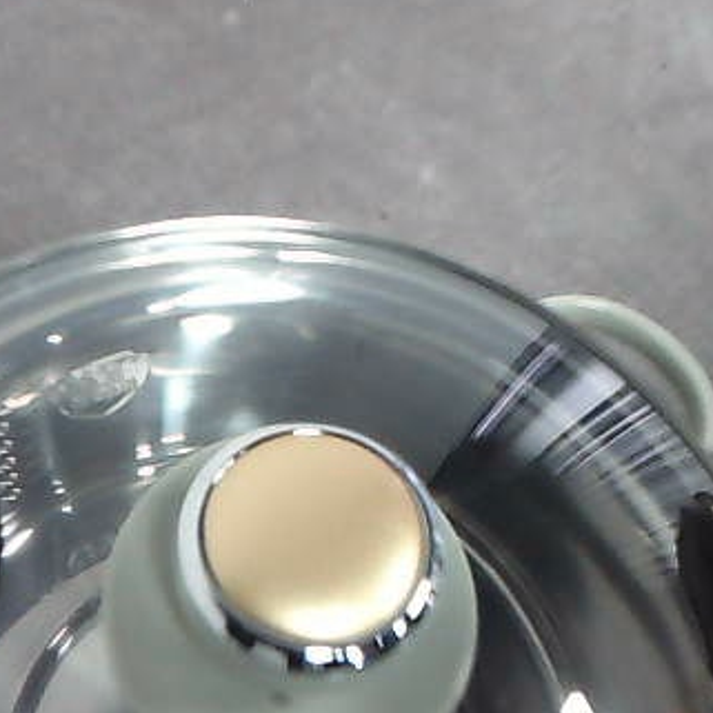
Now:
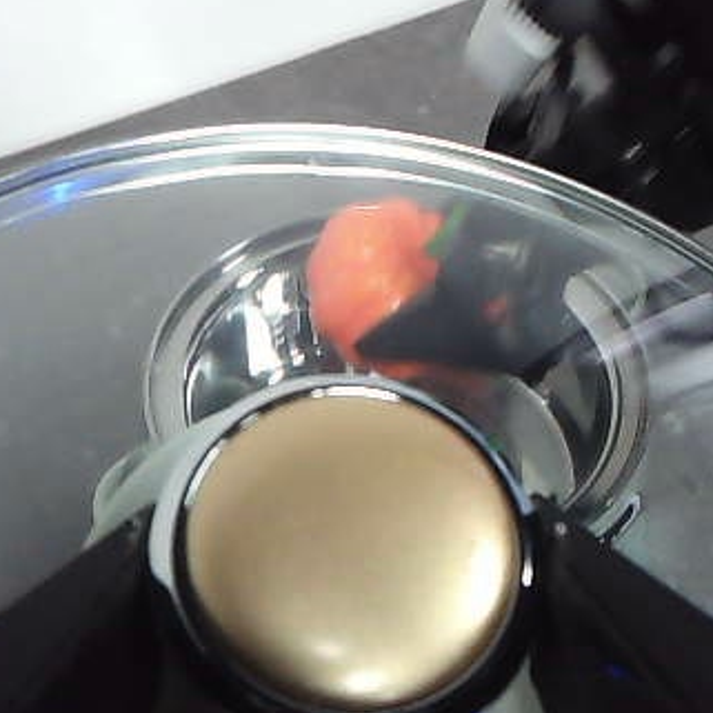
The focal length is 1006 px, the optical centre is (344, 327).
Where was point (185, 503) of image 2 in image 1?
moved
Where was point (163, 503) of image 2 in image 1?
moved
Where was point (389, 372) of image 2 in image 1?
out of view
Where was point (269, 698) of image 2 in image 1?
moved
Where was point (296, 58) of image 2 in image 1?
out of view
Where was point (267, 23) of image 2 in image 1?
out of view
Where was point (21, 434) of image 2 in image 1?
out of view
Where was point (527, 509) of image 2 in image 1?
on the gripper
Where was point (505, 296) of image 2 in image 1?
out of view
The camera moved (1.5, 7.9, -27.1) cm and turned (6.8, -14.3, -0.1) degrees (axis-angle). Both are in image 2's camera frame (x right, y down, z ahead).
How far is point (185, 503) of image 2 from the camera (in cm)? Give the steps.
Match in image 1: it moved, so can't triangulate
Depth ≈ 11.1 cm
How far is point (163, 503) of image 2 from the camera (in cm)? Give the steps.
Match in image 1: it moved, so can't triangulate
Depth ≈ 11.5 cm
